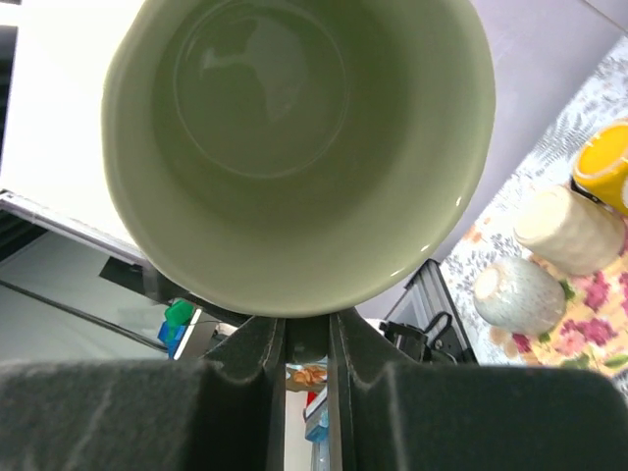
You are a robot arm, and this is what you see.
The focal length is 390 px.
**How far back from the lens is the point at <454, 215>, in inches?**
3.9

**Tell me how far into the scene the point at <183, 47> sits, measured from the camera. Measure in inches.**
5.0

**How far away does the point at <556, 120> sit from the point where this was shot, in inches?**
26.1

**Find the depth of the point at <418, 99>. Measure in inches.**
4.5

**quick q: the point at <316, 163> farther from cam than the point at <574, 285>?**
No

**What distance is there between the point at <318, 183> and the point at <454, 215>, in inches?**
2.5

